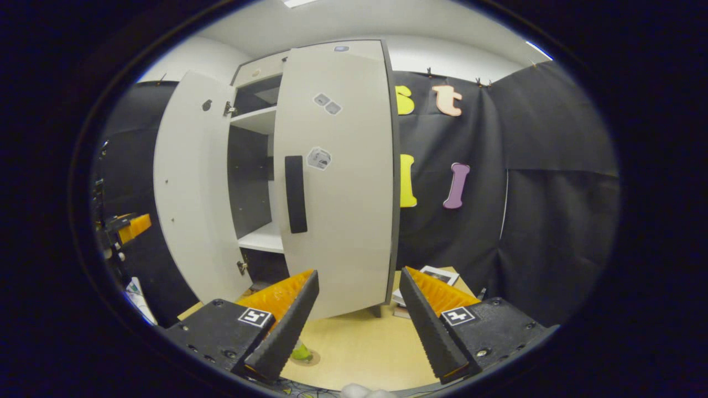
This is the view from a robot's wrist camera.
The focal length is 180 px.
The distance between the camera and the surface at x=219, y=174 comes out to 16.5 inches.
The distance between the camera and the surface at x=443, y=184 comes out to 35.7 inches.
The z-distance from the camera to the surface at x=412, y=207 is 37.5 inches.
The Euclidean distance from the surface at x=219, y=174 to the surface at x=228, y=303 measures 20.4 inches.
